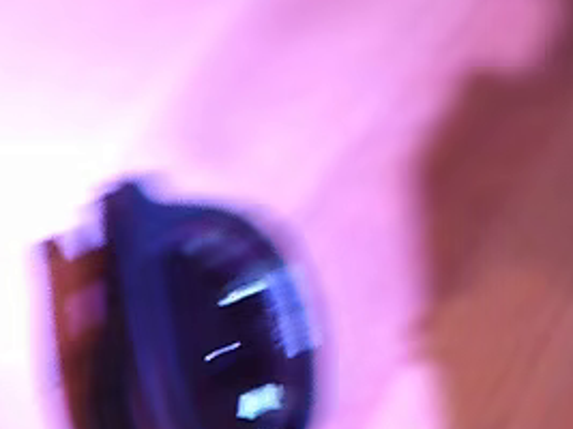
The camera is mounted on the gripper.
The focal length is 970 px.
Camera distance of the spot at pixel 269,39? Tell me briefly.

That's 238 mm.

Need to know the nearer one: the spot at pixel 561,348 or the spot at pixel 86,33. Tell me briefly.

The nearer one is the spot at pixel 86,33.

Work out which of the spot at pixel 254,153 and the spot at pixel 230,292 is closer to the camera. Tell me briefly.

Pretty sure it's the spot at pixel 230,292.

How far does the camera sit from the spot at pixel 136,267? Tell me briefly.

It's 186 mm away.

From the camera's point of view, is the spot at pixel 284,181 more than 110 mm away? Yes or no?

yes

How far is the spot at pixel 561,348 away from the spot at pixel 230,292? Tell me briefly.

Approximately 105 mm.

